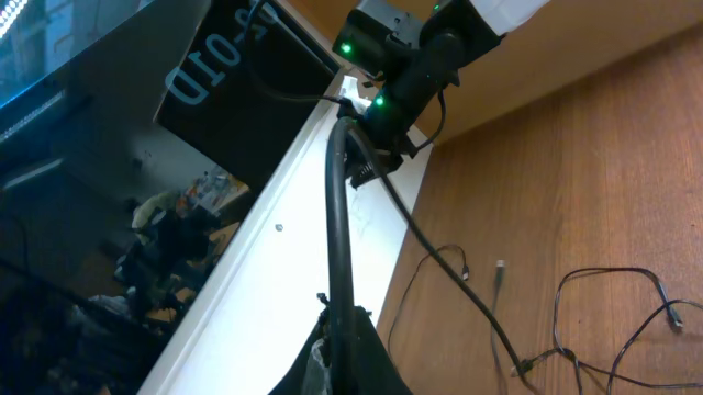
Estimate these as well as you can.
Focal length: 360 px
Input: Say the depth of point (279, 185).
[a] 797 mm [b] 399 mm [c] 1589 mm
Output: [a]
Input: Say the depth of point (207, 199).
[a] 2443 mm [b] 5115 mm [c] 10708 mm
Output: [a]
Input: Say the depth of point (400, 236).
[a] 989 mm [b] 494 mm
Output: [a]
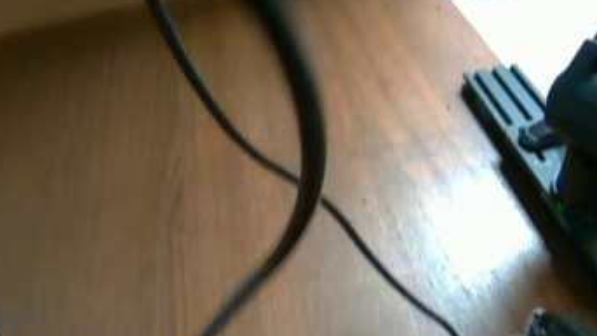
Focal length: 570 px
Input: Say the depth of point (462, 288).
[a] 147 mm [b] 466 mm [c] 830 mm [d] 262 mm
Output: [b]
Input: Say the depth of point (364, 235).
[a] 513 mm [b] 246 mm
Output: [a]
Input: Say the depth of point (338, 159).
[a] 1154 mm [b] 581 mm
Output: [b]
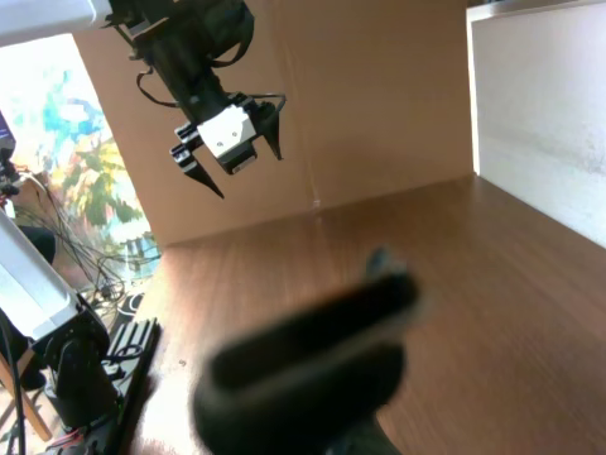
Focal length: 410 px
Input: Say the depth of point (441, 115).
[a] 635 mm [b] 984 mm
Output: [b]
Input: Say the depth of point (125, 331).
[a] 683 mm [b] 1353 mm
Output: [a]
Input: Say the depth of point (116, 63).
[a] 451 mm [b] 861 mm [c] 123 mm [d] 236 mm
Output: [b]
